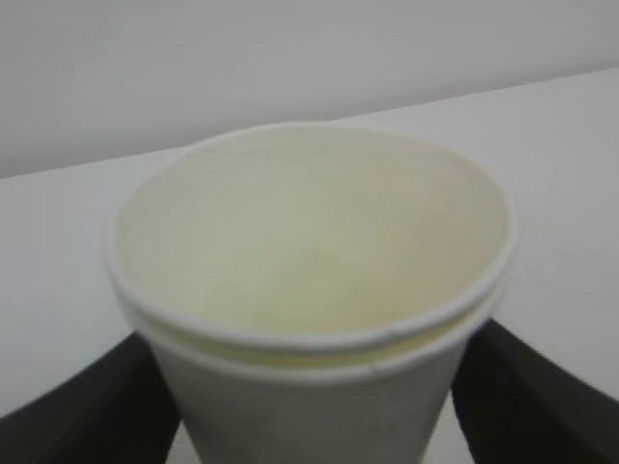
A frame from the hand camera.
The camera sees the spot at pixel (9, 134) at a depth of 282 millimeters.
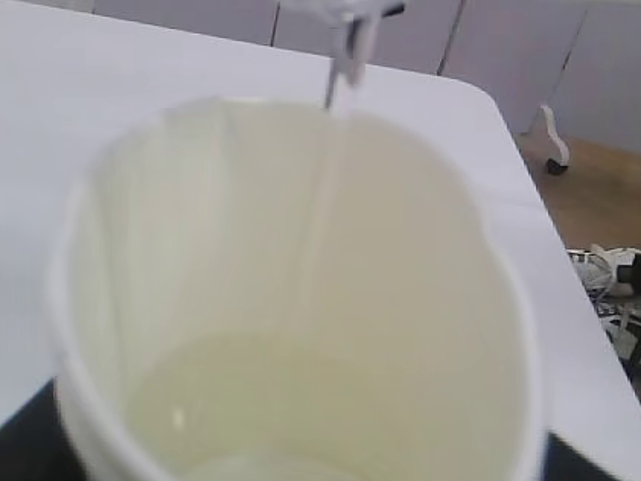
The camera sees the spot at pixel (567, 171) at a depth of 2128 millimeters.
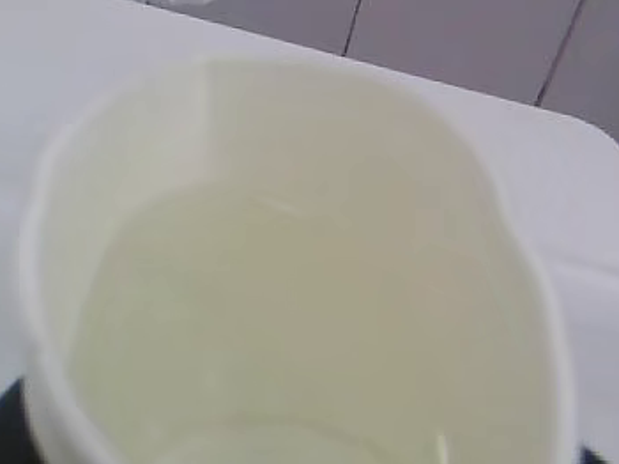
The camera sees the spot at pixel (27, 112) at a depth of 384 millimeters.
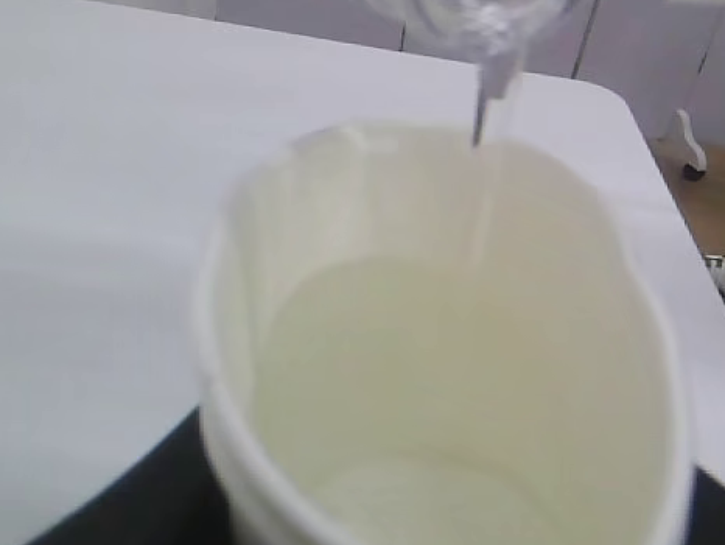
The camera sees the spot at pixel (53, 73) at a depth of 420 millimeters.
